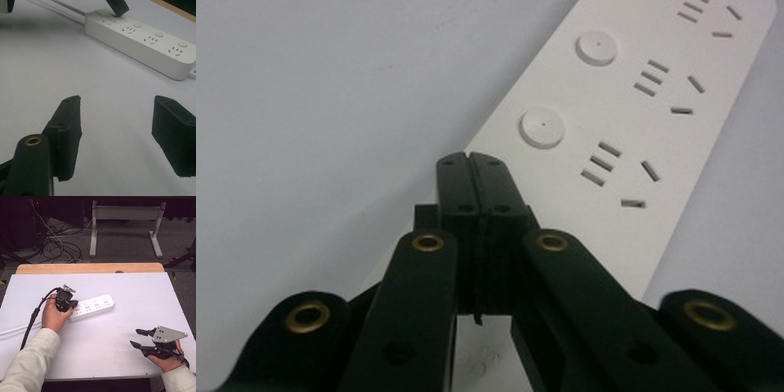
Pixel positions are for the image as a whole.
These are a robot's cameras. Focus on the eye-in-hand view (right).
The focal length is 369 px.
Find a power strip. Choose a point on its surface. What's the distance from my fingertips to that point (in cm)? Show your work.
Where the fingertips would meet: at (458, 188), depth ~ 10.8 cm
Power strip: at (624, 109), depth ~ 12.9 cm
Forward = object depth - fingertip depth = 12.9 - 10.8 = 2.1 cm
Right of the fingertips ~ 5.9 cm
Down from the fingertips ~ -2.9 cm
Straight-line distance = sqrt(forward**2 + right**2 + down**2) = sqrt(2.1**2 + 5.9**2 + (-2.9)**2) = 6.9 cm
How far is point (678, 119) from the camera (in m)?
0.128
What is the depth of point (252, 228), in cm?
14.0
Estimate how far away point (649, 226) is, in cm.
11.3
